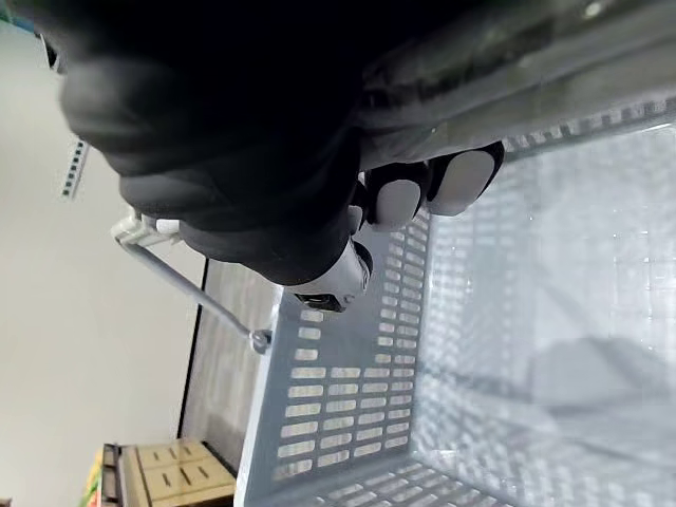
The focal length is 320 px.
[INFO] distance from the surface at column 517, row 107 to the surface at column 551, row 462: 10.9 in.
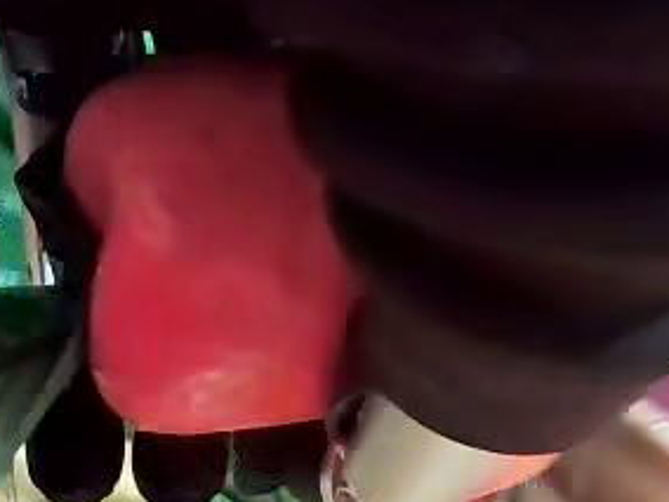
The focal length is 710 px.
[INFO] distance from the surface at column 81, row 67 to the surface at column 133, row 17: 0.7 in.
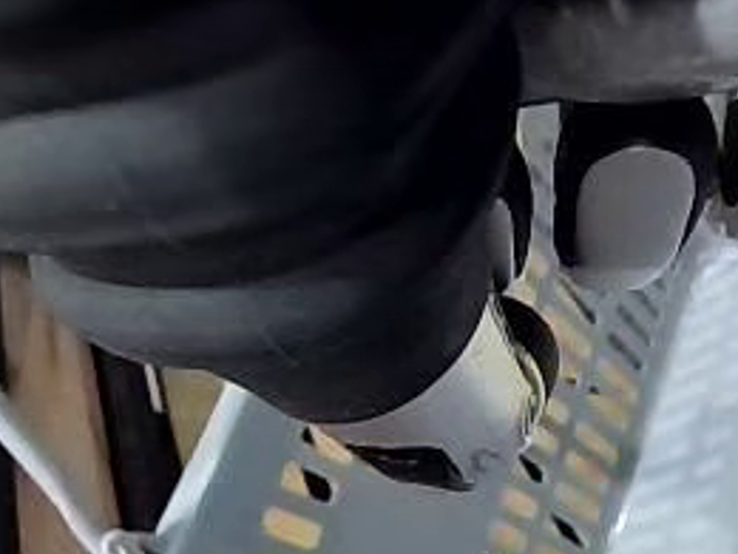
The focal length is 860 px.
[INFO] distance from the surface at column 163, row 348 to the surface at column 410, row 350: 0.9 in.
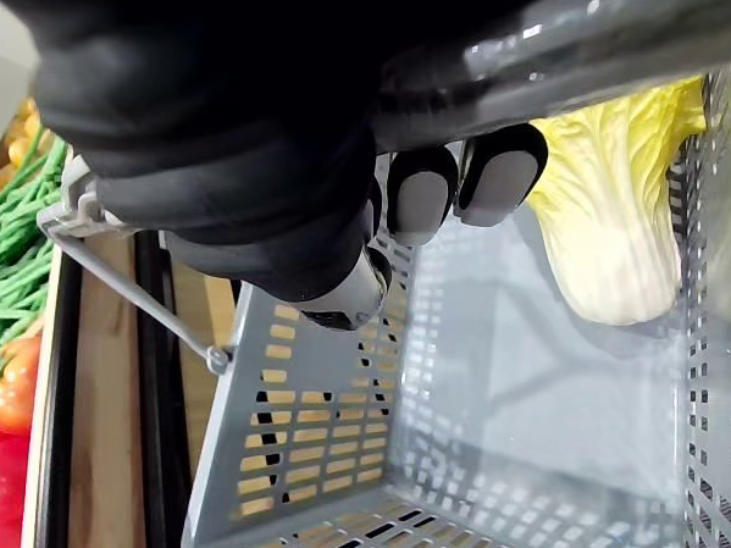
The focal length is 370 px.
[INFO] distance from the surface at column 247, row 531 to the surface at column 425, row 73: 10.2 in.
